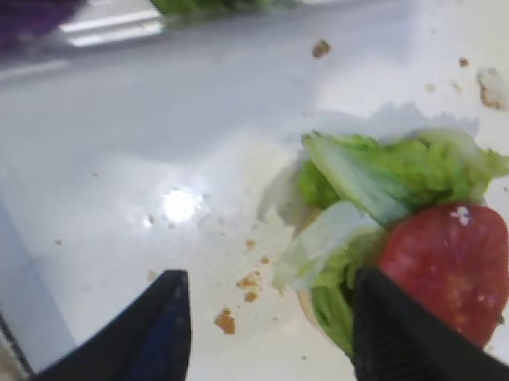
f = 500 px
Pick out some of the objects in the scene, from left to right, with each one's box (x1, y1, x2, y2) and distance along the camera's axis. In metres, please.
- brown crumb: [214, 308, 236, 335], 0.216 m
- brown crumb: [236, 274, 257, 290], 0.212 m
- green lettuce leaf: [273, 201, 383, 290], 0.183 m
- green lettuce leaf: [310, 229, 386, 358], 0.188 m
- brown crumb: [312, 39, 332, 59], 0.187 m

